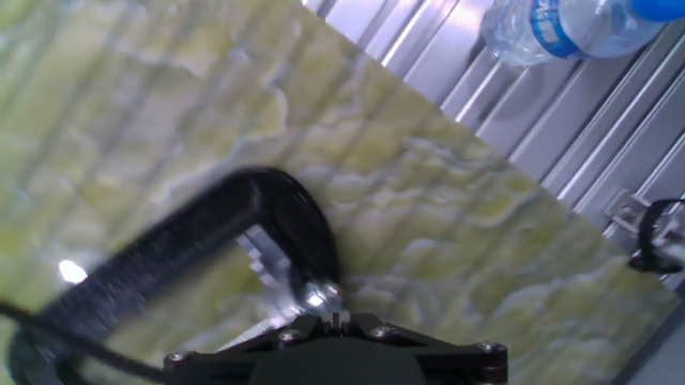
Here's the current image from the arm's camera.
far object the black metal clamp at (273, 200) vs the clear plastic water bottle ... black metal clamp
